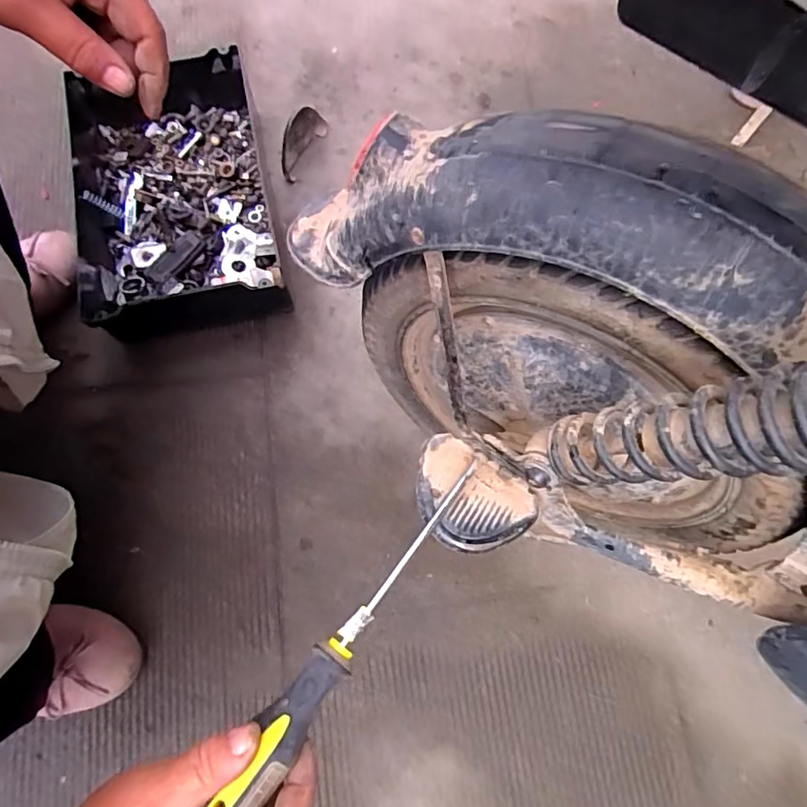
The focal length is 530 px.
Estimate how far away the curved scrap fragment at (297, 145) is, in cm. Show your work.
Opposite edges: (320, 114), (282, 172)
Real span ~ 8.9 cm
Apparent span = sqrt((320 - 282)**2 + (172 - 114)**2) = 69 px
Depth = focal length * real span / apparent span = 530 * 8.9 / 69 = 68.4 cm
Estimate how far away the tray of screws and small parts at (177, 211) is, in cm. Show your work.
Opposite edges: (175, 60), (220, 323)
Real span ~ 32.5 cm
Apparent span = sqrt((220 - 175)**2 + (323 - 60)**2) = 267 px
Depth = focal length * real span / apparent span = 530 * 32.5 / 267 = 64.5 cm
